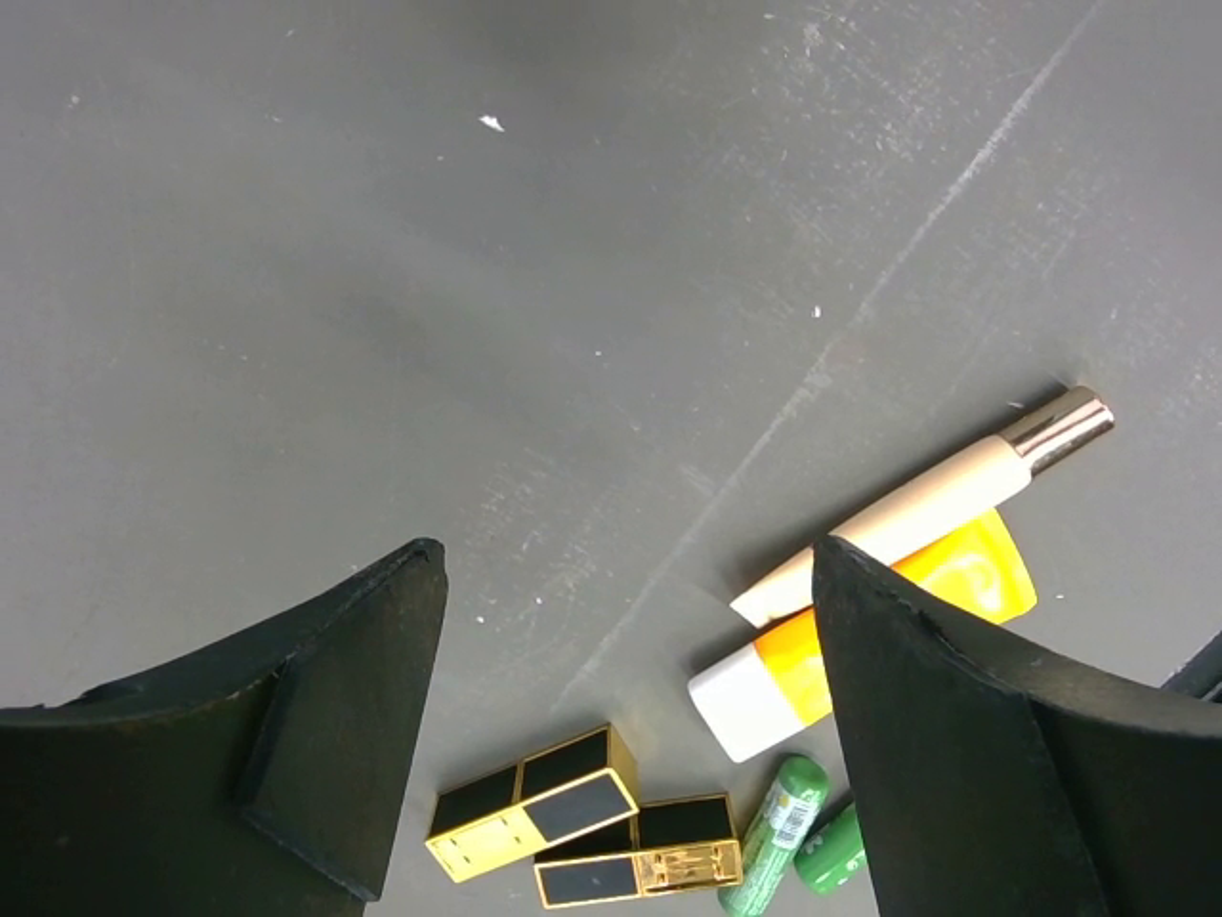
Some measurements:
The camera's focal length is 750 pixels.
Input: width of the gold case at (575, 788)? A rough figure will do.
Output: It's about 3 centimetres across.
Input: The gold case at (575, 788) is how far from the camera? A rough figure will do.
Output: It's roughly 25 centimetres from the lens.
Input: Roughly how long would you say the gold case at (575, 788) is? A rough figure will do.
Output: I'd put the gold case at (575, 788) at 8 centimetres.
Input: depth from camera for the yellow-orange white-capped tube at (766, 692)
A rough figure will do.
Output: I'd say 25 centimetres.
